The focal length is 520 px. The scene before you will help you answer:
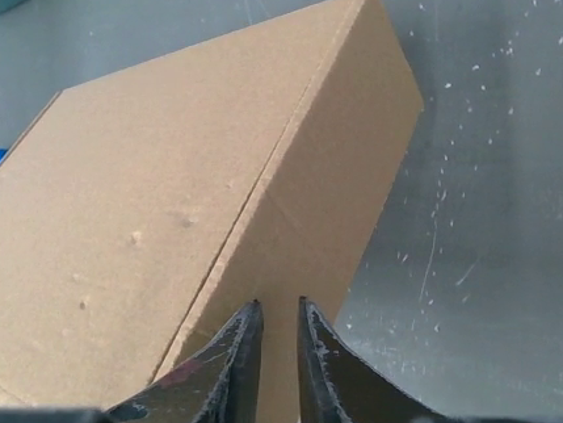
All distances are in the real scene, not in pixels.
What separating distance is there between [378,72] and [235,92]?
0.180ft

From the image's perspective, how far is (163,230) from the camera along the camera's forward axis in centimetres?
17.1

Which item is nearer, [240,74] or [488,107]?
[240,74]

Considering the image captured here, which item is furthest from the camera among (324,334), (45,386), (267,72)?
(267,72)

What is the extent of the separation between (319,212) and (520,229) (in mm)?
127

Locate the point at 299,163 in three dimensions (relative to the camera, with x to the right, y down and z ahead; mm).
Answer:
(6, -15, 166)

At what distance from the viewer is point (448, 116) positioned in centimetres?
27.1

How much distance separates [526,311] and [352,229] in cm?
11.7

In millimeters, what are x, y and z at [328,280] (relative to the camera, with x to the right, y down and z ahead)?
(16, 24, 177)

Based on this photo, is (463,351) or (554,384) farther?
(463,351)

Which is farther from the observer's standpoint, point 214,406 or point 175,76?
point 175,76

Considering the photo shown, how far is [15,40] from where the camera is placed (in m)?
0.61

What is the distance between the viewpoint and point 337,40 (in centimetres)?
18.3

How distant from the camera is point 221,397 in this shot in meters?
0.08

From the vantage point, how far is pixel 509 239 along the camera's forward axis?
0.25 m

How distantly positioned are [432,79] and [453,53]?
0.02 meters

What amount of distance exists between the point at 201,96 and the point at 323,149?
6.7 cm

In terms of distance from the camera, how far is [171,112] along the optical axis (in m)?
0.22

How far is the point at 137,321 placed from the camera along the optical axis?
15.1 centimetres

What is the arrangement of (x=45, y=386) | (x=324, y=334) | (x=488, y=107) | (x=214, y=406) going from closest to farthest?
(x=214, y=406)
(x=324, y=334)
(x=45, y=386)
(x=488, y=107)

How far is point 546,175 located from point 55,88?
489mm

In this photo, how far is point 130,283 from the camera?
16.4cm

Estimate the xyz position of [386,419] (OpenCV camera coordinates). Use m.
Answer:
(0.014, 0.029, 0.069)
